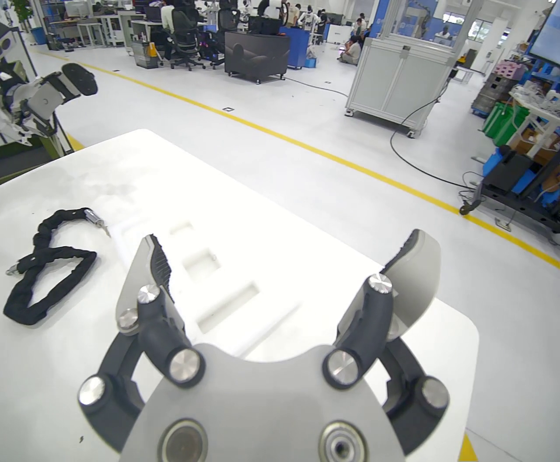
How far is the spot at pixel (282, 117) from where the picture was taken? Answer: 2.52 meters
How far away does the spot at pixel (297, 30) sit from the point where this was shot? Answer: 3.68 meters
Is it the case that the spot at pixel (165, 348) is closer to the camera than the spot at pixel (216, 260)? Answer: yes
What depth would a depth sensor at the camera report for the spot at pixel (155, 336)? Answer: 0.06 meters
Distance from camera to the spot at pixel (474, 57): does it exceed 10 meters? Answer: no
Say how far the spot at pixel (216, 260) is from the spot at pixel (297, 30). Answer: 5.00 meters
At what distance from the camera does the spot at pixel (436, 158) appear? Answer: 2.25 meters
